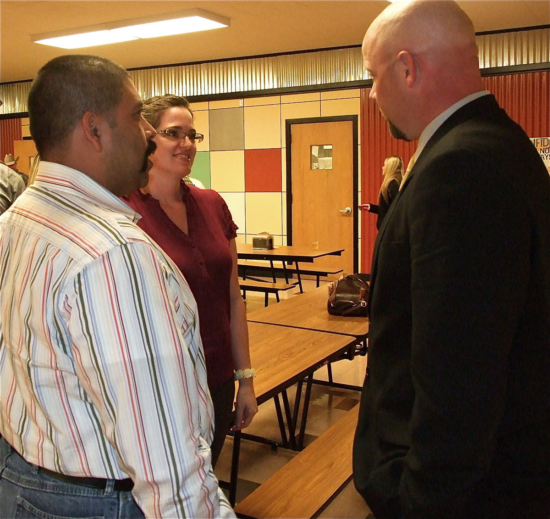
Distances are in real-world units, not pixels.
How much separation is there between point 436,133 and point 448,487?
64cm

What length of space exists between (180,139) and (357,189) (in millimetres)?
7020

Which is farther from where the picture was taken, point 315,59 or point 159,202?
point 315,59

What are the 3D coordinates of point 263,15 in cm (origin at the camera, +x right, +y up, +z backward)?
(-13, 269, -668)

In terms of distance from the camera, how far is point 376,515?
119cm

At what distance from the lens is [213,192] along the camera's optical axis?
2.11 metres

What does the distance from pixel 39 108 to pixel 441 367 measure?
83 cm

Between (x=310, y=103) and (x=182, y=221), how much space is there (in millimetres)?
7361

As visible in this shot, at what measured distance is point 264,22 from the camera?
23.0 ft

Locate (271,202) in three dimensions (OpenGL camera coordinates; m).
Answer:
(-0.05, 0.89, -9.48)

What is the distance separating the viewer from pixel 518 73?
758 centimetres

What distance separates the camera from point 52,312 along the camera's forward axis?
0.92 m

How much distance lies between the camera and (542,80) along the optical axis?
744 cm

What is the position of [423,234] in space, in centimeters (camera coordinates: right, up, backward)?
(26, 4, -104)

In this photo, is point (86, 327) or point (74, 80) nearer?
point (86, 327)

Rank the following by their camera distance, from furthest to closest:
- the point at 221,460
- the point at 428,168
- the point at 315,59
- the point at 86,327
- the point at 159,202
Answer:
the point at 315,59 > the point at 221,460 > the point at 159,202 > the point at 428,168 > the point at 86,327

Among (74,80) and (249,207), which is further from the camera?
(249,207)

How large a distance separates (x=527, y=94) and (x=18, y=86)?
8766mm

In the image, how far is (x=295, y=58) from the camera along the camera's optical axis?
8.85 m

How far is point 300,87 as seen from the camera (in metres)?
8.88

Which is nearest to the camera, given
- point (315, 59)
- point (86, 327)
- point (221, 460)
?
point (86, 327)

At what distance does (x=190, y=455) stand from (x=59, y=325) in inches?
11.2

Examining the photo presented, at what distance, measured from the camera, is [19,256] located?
1.01 m
